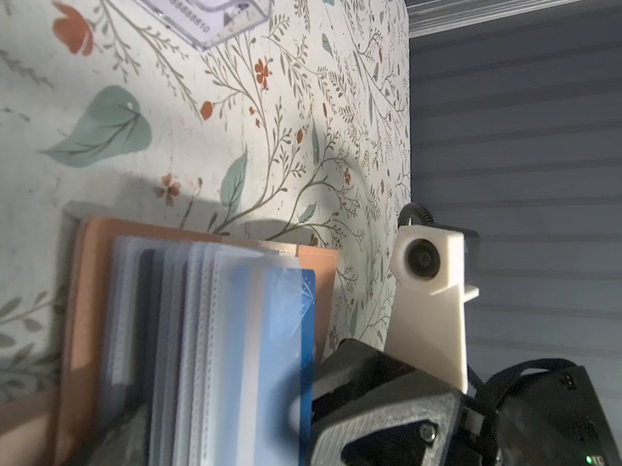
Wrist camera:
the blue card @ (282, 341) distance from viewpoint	13.1 centimeters.
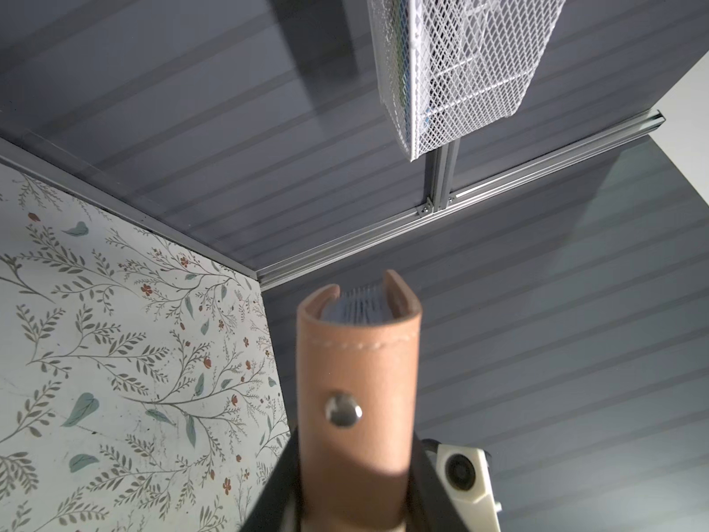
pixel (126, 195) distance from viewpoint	39.8 centimeters.
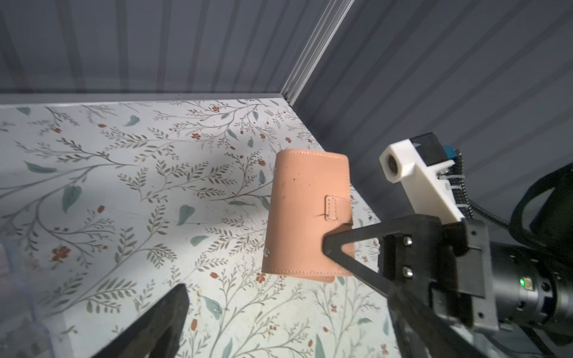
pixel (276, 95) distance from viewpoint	59.9 centimeters.
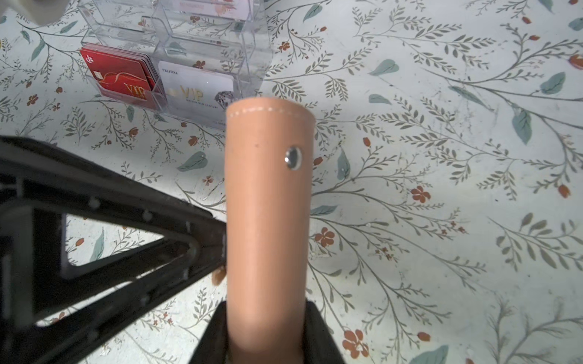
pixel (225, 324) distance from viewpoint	8.2 centimeters.
